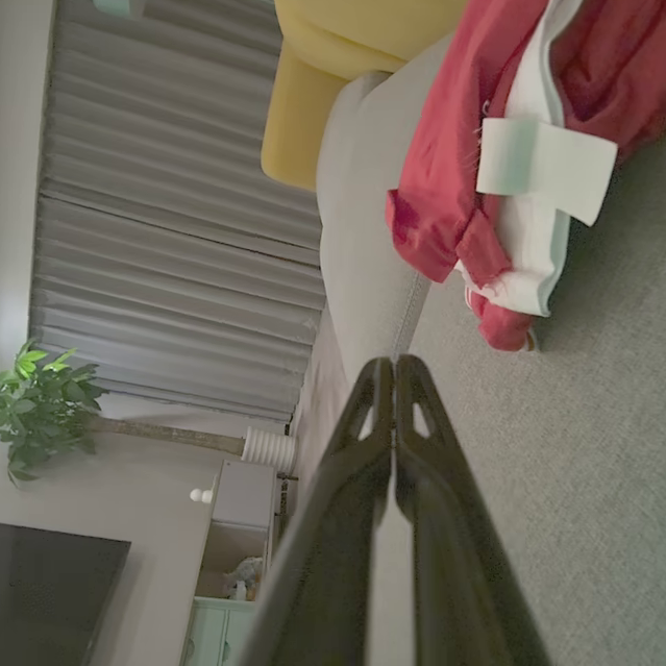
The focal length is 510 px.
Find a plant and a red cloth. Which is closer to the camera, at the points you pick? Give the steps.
Plant: pixel (39, 407), depth ≈ 303.7 cm
Red cloth: pixel (626, 49), depth ≈ 16.2 cm
Comparison: 16.2 < 303.7
Closer: red cloth
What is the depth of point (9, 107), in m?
3.158
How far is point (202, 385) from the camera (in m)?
4.113
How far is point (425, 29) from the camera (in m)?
0.946
